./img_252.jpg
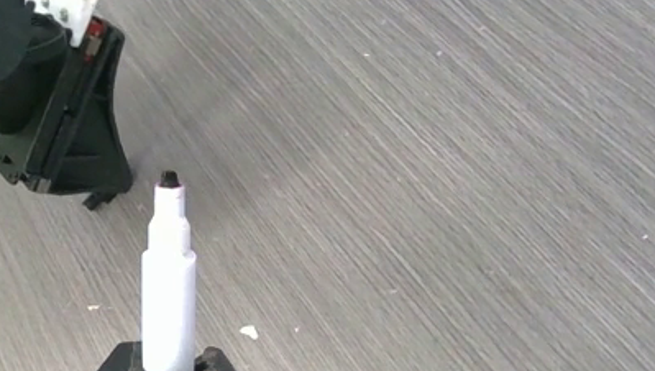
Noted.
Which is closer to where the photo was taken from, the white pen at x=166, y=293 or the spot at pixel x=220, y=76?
the white pen at x=166, y=293

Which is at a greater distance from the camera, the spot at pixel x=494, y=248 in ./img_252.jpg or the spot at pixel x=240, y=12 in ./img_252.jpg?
the spot at pixel x=240, y=12 in ./img_252.jpg

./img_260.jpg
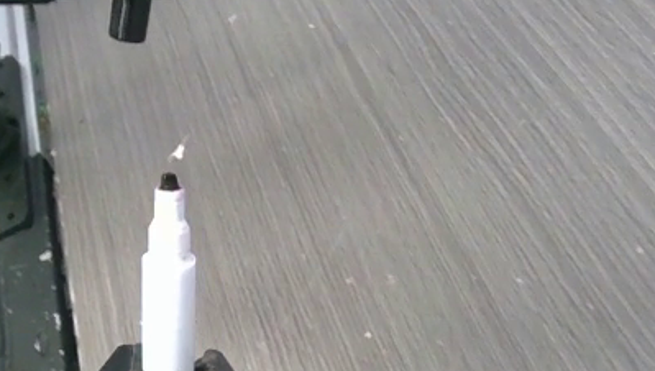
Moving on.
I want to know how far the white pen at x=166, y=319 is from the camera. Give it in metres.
0.115 m

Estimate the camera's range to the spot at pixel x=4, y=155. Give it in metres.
0.533 m

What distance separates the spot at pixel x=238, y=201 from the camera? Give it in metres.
0.451 m

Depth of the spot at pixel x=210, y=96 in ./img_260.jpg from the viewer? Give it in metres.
0.513 m

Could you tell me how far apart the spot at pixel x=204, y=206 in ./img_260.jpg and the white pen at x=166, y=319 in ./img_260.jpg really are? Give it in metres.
0.347 m

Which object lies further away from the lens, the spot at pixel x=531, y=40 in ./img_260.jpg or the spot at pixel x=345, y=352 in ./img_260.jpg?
the spot at pixel x=531, y=40 in ./img_260.jpg

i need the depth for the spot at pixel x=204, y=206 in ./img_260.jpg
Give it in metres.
0.458 m

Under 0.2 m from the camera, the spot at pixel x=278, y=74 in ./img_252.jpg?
no

